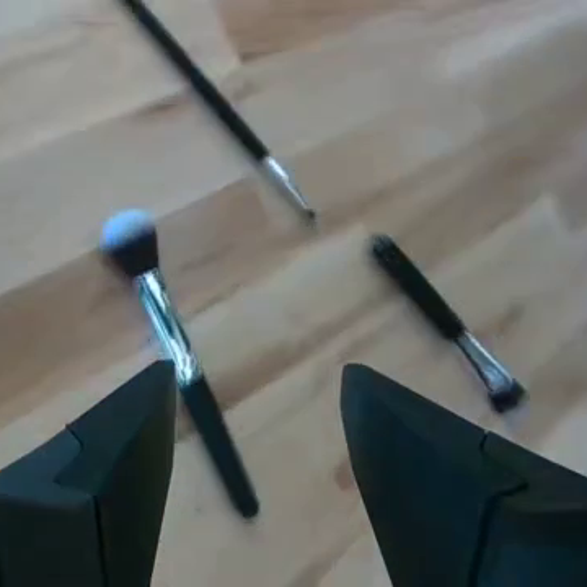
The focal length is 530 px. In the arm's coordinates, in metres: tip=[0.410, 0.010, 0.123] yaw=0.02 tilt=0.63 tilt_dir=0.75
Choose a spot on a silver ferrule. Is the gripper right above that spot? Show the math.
Silver ferrule: pixel (160, 310)
Spot straight below the gripper: (110, 360)
Offset right in the image ≈ 0.018 m
Offset up in the image ≈ 0.020 m
Image right, in the arm's axes = (cos(yaw), sin(yaw)) = (cos(0.02), sin(0.02)) = (1.000, 0.020)
Image up, in the arm's axes = (-sin(yaw), cos(yaw)) = (-0.020, 1.000)
Move = offset right × image right + offset up × image up = 0.018 × (1.000, 0.020) + 0.020 × (-0.020, 1.000) = (0.018, 0.020) m
Goal = tip + move = (0.410, 0.010) + (0.018, 0.020) = (0.428, 0.030) m
Distance to move = √(0.018² + 0.020²) = 0.027 m
Lined up (within 0.02 m)? 0.027 ≥ 0.02, so no
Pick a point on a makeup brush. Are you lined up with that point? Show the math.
Makeup brush: pixel (504, 388)
Spot straight below the gripper: (110, 360)
Offset right in the image ≈ 0.226 m
Offset up in the image ≈ -0.023 m
Image right, in the arm's axes = (cos(yaw), sin(yaw)) = (cos(0.02), sin(0.02)) = (1.000, 0.020)
Image up, in the arm's axes = (-sin(yaw), cos(yaw)) = (-0.020, 1.000)
Move = offset right × image right + offset up × image up = 0.226 × (1.000, 0.020) + (-0.023) × (-0.020, 1.000) = (0.226, -0.018) m
Goal = tip + move = (0.410, 0.010) + (0.226, -0.018) = (0.636, -0.008) m
Distance to move = √(0.226² + (-0.018)²) = 0.227 m
Lined up (within 0.02 m)? 0.227 ≥ 0.02, so no
